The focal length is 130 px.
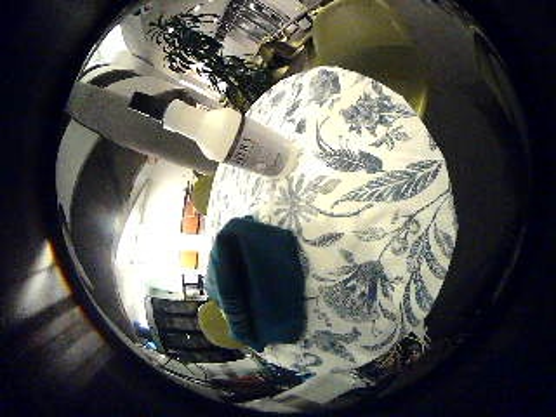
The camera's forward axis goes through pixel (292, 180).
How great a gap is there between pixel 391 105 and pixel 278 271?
0.252 metres

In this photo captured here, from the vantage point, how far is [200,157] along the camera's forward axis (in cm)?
141.2

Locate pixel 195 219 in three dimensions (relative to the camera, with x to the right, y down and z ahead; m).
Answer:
(-3.809, 1.704, 4.076)

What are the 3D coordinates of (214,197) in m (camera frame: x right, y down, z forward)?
(-0.426, 0.116, 0.619)

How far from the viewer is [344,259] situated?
5.09 inches

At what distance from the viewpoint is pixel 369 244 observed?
0.385 ft

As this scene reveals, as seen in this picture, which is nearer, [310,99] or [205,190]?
[310,99]

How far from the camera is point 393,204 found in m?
0.112

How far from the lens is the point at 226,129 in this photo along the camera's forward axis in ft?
0.484

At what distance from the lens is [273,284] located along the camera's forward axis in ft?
0.395

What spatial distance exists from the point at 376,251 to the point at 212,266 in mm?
175

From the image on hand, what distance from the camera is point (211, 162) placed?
1517mm

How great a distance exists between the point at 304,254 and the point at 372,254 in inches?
3.69

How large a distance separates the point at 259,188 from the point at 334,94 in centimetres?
25.2

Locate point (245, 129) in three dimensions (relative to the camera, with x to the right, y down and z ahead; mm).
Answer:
(-65, -61, 163)

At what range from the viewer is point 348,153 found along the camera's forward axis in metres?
0.165

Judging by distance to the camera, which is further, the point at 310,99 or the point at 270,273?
the point at 310,99

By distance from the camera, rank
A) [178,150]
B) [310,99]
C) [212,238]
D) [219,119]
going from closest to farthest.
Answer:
[219,119] < [310,99] < [212,238] < [178,150]

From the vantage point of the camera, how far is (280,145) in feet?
0.677

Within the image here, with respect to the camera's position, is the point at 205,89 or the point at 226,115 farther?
the point at 205,89

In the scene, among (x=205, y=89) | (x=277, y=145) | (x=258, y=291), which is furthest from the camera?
(x=205, y=89)

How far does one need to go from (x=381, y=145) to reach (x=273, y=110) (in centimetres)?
32.8
